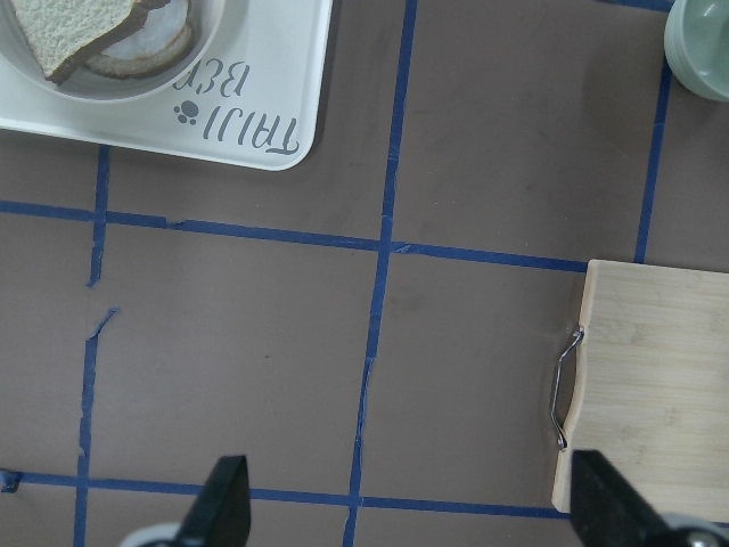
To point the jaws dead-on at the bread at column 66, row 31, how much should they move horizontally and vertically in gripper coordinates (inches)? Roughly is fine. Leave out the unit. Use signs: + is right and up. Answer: [-10, 8]
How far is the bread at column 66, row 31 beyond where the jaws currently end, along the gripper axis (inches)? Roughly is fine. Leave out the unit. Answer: 11
